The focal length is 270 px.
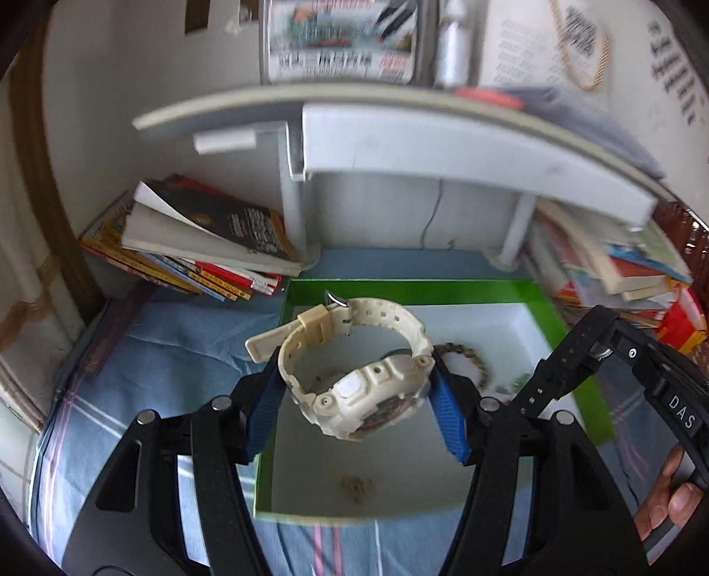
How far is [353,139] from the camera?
9.6cm

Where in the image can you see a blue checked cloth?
(177, 328)

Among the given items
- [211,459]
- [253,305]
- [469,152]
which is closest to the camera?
[211,459]

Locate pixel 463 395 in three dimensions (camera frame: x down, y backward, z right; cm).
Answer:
(3.6, -7.6, 3.4)

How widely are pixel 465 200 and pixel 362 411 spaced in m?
0.415

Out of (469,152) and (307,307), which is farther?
(307,307)

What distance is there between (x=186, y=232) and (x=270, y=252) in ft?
0.341

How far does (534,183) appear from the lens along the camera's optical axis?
4.12 inches

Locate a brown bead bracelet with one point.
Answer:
[472,356]

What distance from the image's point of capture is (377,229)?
443mm

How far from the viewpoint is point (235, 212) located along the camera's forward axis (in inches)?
13.57

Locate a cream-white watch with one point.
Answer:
(354,367)

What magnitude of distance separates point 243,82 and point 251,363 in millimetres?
361

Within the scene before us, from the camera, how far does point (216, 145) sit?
11.9 centimetres

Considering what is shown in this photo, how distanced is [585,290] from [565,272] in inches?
1.54

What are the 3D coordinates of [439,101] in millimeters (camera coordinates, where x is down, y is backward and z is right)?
(-74, -90, 35)

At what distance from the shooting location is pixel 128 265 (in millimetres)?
272

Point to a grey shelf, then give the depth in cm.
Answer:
(443, 137), 9.4 cm

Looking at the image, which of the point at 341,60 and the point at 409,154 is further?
the point at 341,60

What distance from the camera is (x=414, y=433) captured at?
20.8 centimetres

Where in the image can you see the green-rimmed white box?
(399, 290)

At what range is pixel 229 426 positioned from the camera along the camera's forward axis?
0.064 metres
